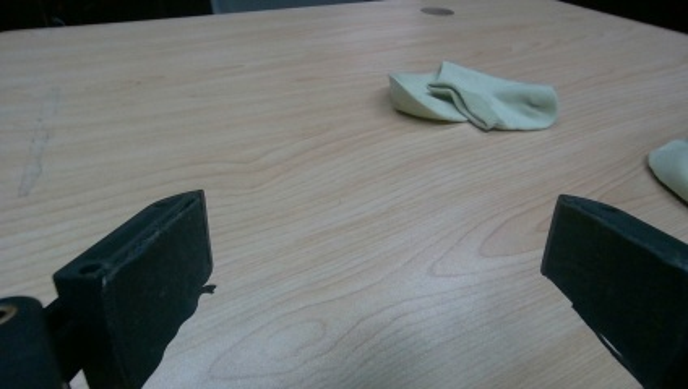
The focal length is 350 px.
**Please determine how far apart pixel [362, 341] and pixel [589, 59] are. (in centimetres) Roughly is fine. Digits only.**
42

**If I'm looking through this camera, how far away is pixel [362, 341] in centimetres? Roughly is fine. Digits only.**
13

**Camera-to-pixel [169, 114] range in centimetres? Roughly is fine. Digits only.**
27

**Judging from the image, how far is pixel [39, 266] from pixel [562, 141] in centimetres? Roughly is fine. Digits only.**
31

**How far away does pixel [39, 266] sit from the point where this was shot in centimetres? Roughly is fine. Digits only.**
16

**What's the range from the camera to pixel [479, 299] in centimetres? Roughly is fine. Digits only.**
15

